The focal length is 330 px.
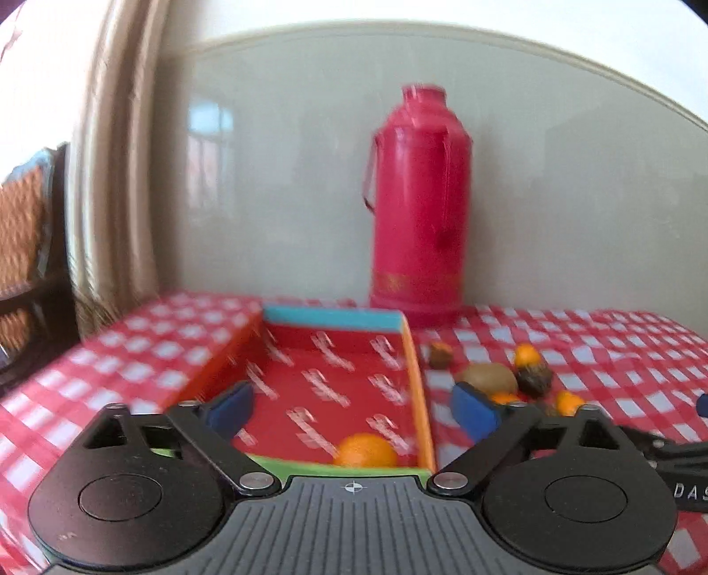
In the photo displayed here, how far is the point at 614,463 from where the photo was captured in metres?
0.053

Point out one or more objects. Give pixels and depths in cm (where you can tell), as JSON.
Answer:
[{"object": "orange", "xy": [365, 450]}, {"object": "red-lined cardboard box", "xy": [416, 376], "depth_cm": 24.1}]

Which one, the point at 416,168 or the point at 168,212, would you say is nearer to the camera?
the point at 416,168

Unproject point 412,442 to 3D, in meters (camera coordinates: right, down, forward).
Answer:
(0.044, 0.106, 0.235)

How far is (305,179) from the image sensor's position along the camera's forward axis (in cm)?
57.6

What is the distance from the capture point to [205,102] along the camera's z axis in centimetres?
54.2

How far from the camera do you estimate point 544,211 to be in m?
0.543

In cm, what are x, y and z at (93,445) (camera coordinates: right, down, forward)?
(-7.4, 4.0, 6.5)

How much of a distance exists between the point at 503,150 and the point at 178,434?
63.7cm

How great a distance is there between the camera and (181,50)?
506 mm

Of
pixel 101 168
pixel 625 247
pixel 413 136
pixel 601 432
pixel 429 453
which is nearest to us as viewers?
pixel 601 432

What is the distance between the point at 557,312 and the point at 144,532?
682 millimetres

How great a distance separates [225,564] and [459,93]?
667 millimetres

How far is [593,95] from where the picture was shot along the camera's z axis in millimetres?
450

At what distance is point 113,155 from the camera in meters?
0.483

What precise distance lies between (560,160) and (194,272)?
30.93 inches

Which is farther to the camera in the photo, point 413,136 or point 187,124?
point 187,124

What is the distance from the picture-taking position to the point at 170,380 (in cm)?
31.3
